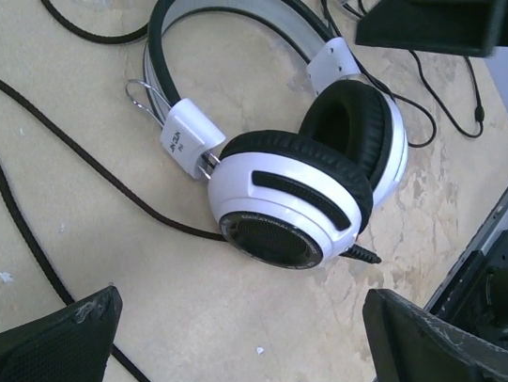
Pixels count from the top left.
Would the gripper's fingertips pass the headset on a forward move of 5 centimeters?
no
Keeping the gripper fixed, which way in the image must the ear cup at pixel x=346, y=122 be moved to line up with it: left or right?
left
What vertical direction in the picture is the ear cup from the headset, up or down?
up
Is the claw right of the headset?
no
